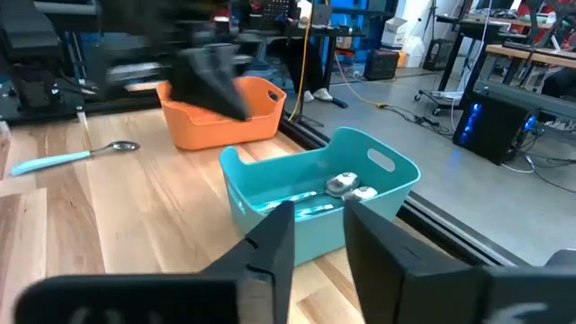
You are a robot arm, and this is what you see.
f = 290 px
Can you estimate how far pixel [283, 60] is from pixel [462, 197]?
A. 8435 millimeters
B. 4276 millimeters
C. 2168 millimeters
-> C
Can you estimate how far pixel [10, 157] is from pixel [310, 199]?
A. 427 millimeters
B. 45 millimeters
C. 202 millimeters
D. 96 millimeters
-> A
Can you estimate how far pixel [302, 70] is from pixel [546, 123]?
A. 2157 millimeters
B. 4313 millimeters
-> A
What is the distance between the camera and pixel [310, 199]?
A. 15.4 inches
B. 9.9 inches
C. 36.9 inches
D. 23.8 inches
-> A
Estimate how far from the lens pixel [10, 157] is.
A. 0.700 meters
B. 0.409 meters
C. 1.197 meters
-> B
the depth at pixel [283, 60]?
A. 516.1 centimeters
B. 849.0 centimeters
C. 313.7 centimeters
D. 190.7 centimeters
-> C
